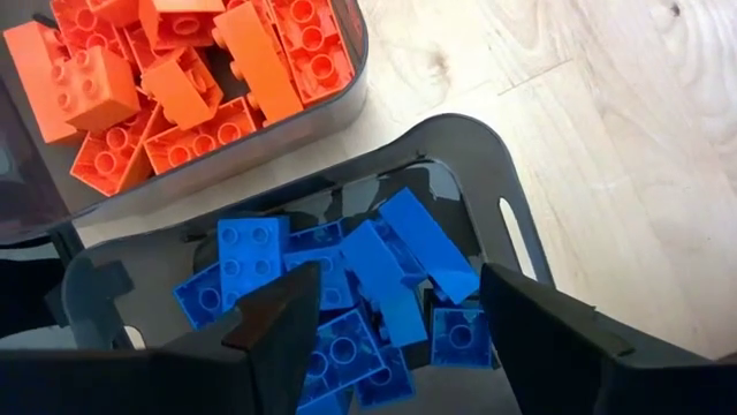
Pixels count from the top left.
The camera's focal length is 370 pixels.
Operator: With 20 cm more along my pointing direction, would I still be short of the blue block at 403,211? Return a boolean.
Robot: False
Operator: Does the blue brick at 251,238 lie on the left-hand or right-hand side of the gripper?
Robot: Confirmed: left.
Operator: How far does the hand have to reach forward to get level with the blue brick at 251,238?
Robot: The blue brick at 251,238 is 76 mm ahead.
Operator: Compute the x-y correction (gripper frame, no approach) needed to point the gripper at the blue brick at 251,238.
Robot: Shift 71 mm left and 23 mm down.
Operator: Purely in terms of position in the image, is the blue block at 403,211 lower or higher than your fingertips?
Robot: The blue block at 403,211 is higher in the image.
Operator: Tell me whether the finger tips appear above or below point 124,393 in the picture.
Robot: The finger tips appear above point 124,393 in the picture.
